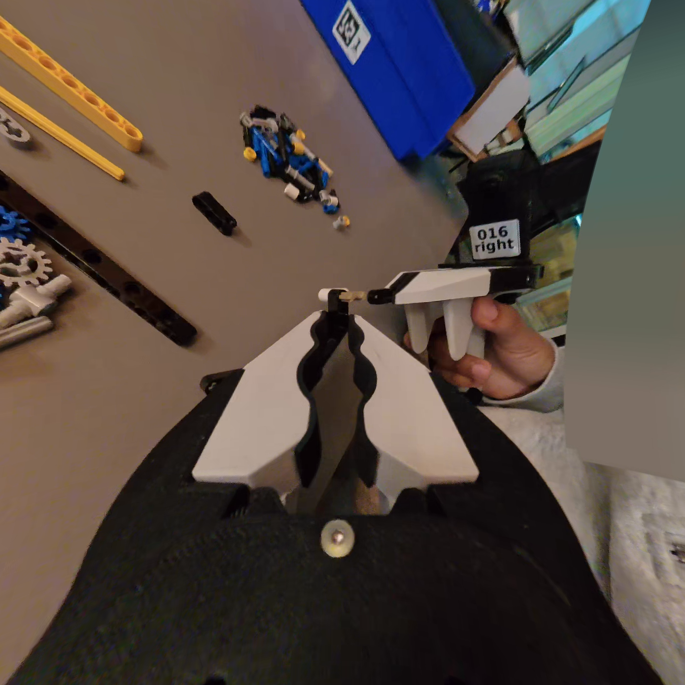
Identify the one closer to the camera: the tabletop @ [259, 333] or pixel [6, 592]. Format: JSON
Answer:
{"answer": "pixel [6, 592]"}
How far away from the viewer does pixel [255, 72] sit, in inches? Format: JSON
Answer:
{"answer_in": 8.9}
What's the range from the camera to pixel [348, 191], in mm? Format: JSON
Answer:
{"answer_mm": 265}
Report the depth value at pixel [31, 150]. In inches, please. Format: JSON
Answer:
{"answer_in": 4.4}
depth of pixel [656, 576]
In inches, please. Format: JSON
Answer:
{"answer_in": 5.3}
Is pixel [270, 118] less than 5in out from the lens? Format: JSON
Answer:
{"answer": false}
